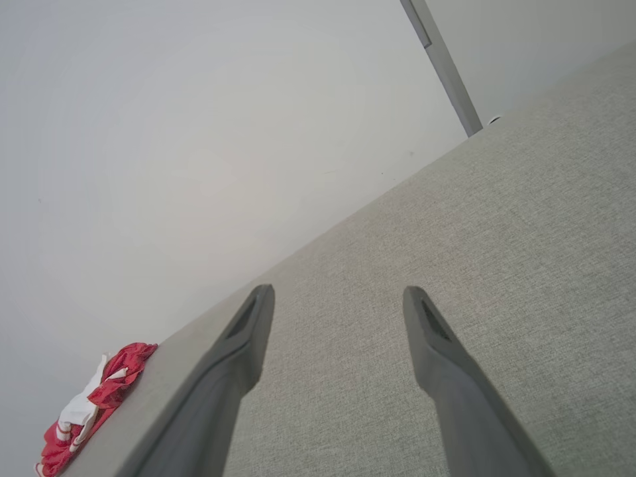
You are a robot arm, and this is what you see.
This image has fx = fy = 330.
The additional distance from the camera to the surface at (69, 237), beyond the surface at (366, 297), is 0.410 m.
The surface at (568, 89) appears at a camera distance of 0.328 m.
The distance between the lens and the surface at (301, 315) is 0.331 m.
